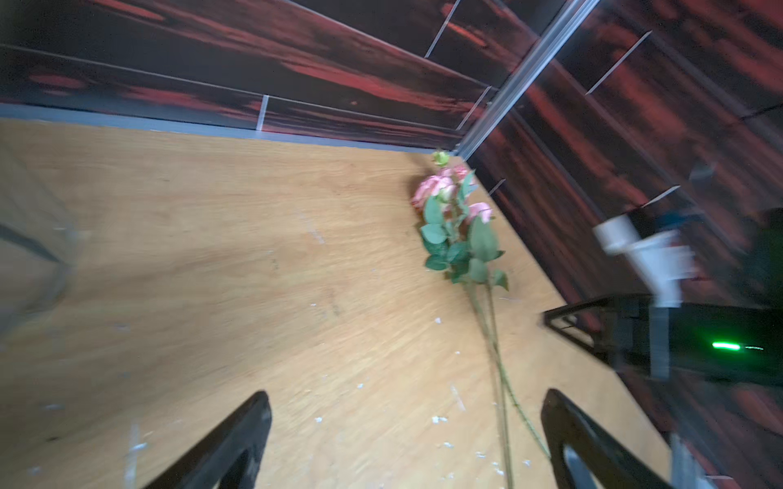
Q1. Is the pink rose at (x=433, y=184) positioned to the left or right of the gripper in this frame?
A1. right

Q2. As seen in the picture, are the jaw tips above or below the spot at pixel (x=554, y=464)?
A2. above

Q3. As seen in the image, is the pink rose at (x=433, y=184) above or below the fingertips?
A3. above

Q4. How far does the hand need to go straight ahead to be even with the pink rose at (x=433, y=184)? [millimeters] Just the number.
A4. 383

